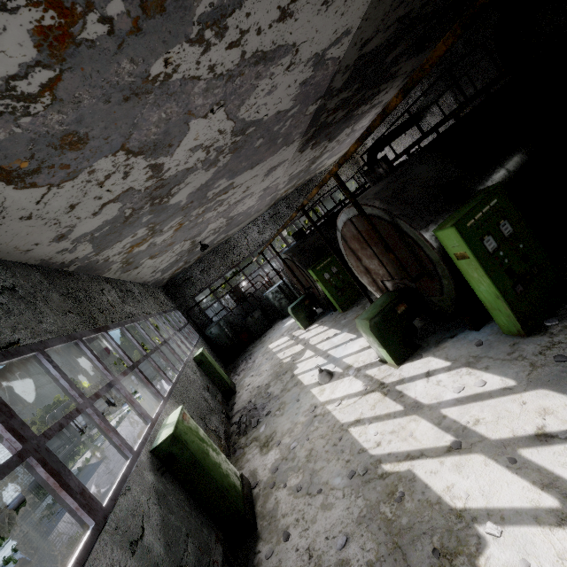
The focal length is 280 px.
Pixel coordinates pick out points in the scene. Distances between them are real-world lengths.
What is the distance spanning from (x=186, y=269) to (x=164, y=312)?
599 centimetres

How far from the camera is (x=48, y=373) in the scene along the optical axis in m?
4.46

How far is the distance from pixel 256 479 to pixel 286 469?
95cm

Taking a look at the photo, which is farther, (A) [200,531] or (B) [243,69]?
(B) [243,69]

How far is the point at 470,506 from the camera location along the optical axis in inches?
137

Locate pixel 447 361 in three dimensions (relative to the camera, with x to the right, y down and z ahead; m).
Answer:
(3.38, 1.59, 5.83)

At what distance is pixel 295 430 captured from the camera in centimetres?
733

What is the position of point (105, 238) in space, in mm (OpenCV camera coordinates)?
(-4640, -1169, 7406)

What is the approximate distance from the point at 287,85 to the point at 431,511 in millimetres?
8543

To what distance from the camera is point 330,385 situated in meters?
8.04

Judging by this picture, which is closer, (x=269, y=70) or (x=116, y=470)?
(x=269, y=70)

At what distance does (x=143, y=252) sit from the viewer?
10453 mm

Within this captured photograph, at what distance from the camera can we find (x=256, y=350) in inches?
680

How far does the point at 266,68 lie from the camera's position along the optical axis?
5645 mm

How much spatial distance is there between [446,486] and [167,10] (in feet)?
22.8

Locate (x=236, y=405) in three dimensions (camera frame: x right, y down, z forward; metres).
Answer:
(-1.90, 4.97, 11.58)

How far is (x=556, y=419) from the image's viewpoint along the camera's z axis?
365 cm

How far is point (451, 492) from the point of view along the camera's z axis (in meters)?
3.74

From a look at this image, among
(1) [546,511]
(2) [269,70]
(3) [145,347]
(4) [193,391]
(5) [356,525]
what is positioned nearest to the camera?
(1) [546,511]

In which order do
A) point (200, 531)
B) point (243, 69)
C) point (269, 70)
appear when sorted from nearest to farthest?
1. point (200, 531)
2. point (243, 69)
3. point (269, 70)

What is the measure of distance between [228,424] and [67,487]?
298 inches

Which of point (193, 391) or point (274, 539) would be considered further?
point (193, 391)

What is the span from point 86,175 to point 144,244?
5217 millimetres
